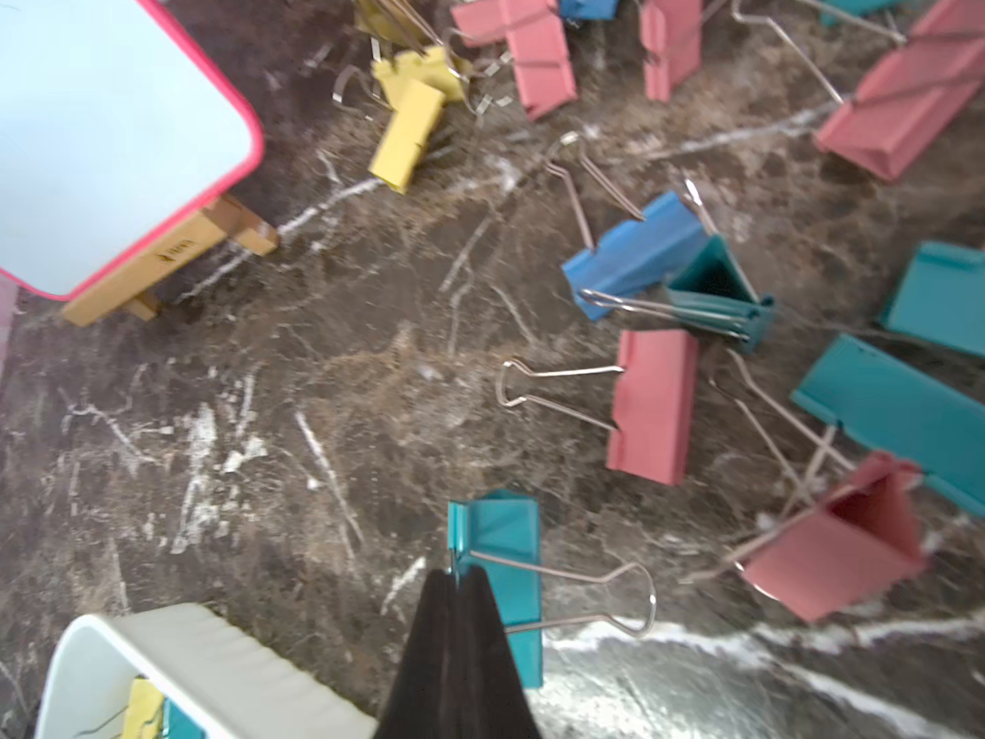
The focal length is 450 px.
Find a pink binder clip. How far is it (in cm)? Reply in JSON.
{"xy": [655, 365], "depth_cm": 16.6}
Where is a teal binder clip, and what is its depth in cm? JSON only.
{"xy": [979, 454], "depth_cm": 12.1}
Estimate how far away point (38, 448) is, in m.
0.483
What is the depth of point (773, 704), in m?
0.145
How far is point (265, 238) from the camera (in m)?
0.311
